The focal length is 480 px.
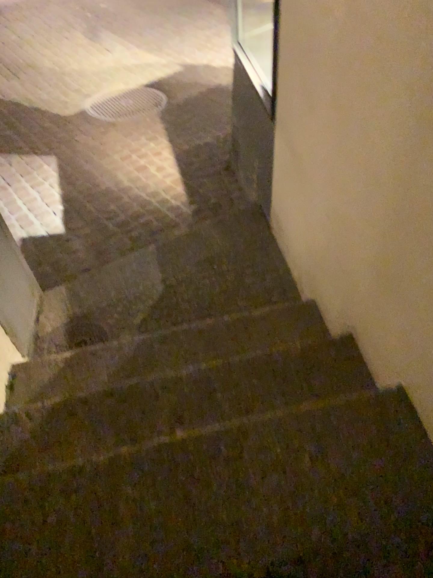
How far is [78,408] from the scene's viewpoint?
5.15 ft

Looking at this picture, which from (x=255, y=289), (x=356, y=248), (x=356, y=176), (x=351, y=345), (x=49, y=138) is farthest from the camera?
(x=49, y=138)

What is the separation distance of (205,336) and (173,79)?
3.64m

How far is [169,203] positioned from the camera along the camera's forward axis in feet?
10.3

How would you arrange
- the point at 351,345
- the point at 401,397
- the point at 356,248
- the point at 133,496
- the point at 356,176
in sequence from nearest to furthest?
the point at 133,496 < the point at 401,397 < the point at 356,176 < the point at 356,248 < the point at 351,345

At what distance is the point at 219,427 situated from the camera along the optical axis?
1.39 m

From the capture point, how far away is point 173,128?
3963 millimetres

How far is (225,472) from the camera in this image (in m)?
1.19

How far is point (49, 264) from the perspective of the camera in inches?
107

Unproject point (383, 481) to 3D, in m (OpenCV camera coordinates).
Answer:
(0.40, 0.48, 1.15)

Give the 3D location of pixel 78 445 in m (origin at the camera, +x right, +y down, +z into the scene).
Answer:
(-0.41, 0.49, 1.44)

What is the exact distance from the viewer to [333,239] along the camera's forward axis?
67.8 inches

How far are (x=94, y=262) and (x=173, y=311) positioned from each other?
68cm

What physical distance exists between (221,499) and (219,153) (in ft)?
9.55

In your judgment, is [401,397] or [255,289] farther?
[255,289]

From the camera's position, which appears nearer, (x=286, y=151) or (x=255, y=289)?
(x=286, y=151)

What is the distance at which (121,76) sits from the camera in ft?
15.9

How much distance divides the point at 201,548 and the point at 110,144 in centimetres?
329

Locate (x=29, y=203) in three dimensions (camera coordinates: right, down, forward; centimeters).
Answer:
(-124, -53, 318)

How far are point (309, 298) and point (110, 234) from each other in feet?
4.36

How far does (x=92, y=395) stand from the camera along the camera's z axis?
164 cm

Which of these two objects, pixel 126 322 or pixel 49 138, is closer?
pixel 126 322

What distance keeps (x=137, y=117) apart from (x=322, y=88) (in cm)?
290
